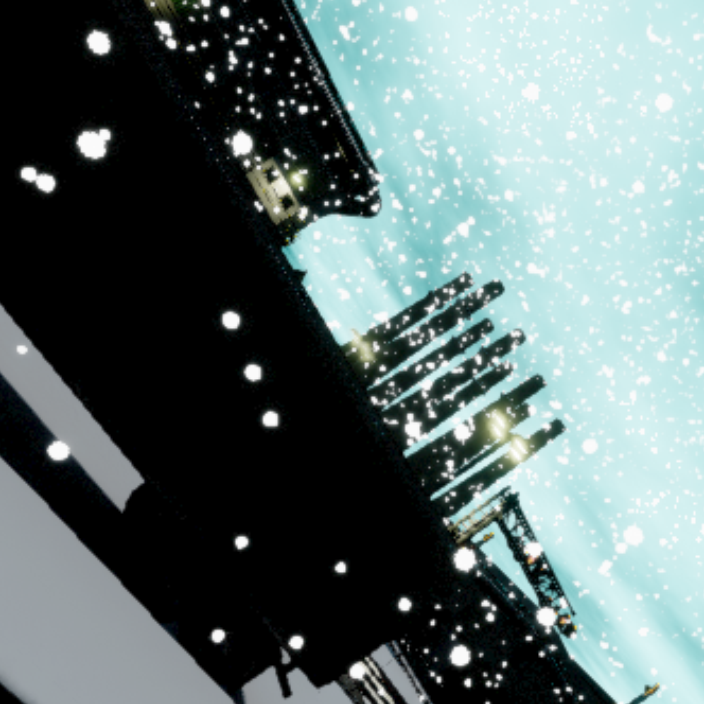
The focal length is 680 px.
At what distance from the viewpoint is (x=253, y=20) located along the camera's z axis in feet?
124

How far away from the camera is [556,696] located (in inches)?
1985

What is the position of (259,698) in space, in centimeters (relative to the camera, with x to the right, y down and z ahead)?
(-152, 589, 1106)

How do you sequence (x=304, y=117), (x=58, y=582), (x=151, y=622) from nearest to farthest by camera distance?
(x=58, y=582), (x=151, y=622), (x=304, y=117)

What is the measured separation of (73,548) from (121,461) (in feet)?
19.5

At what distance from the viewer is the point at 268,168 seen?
39195mm

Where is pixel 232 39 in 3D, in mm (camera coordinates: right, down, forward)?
(-5748, -15578, 37806)

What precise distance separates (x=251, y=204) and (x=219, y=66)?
1270 inches

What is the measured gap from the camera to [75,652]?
5.55 m

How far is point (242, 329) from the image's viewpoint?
8427mm

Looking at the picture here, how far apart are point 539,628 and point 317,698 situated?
3913 cm

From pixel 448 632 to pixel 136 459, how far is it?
51322 millimetres

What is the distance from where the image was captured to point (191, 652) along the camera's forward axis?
29.1 feet

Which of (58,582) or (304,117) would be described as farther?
(304,117)

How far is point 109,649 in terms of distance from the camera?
612cm

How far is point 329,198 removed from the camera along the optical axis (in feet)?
132

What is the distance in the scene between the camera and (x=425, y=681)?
50.1 m

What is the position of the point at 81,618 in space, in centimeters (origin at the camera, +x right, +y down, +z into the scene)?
(-235, 239, 606)

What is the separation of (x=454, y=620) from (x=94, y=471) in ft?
161

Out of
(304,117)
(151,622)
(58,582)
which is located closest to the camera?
(58,582)

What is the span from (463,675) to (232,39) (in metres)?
43.6
